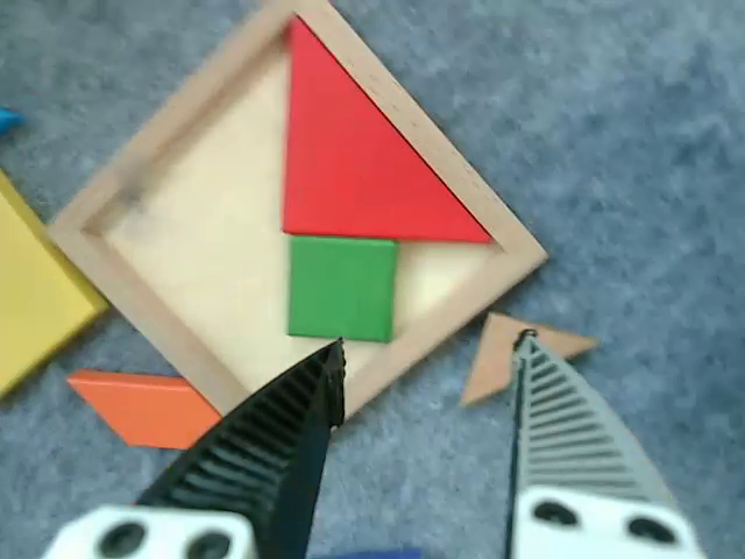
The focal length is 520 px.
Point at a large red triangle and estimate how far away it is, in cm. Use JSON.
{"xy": [349, 163], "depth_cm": 16.7}
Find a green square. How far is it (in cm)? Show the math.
Position in the image: (342, 289)
Endpoints: (288, 284), (394, 292)
Size in the image = sqrt((394 - 288)**2 + (292 - 284)**2) = 106 px
True size ~ 3.6 cm
Depth = focal length * true size / size in the image = 520 * 3.6 / 106 = 17.7 cm
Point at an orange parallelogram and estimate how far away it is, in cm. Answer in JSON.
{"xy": [146, 405], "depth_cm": 19.2}
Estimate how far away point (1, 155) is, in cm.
19.1
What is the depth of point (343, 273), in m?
0.173
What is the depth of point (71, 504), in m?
0.214
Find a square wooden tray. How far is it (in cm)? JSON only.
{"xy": [150, 304], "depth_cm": 18.7}
